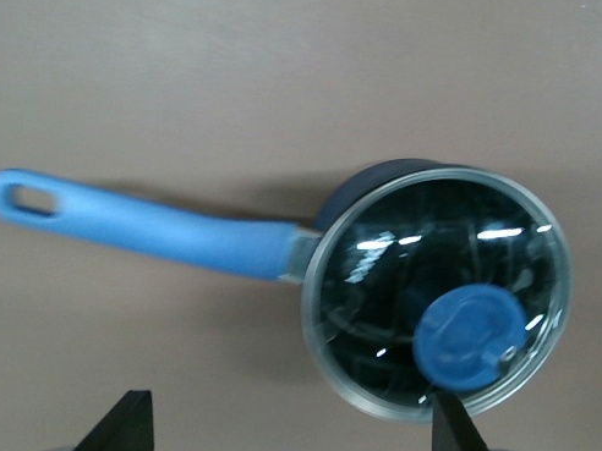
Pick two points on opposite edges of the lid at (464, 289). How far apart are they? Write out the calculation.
True size ≈ 17.2 cm
Opposite edges: (303, 315), (570, 272)
Size in the image = √((570 − 303)² + (315 − 272)²) = 270 px
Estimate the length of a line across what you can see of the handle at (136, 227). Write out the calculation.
True size ≈ 2.8 cm
Opposite edges: (132, 250), (142, 200)
Size in the image = √((142 − 132)² + (250 − 200)²) = 51 px
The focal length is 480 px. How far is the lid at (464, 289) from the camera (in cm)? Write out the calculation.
Distance from the camera = focal length × true size / size in the image = 480 × 17.2 / 270 = 30.6 cm
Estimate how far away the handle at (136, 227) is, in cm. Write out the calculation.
Distance from the camera = focal length × true size / size in the image = 480 × 2.8 / 51 = 26.4 cm
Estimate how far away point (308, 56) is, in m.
0.336
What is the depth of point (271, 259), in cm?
28.8
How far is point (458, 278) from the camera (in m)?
0.301
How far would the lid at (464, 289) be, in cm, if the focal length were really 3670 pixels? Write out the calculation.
Distance from the camera = focal length × true size / size in the image = 3670 × 17.2 / 270 = 233.8 cm
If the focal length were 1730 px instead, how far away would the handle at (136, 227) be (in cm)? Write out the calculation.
Distance from the camera = focal length × true size / size in the image = 1730 × 2.8 / 51 = 95.0 cm
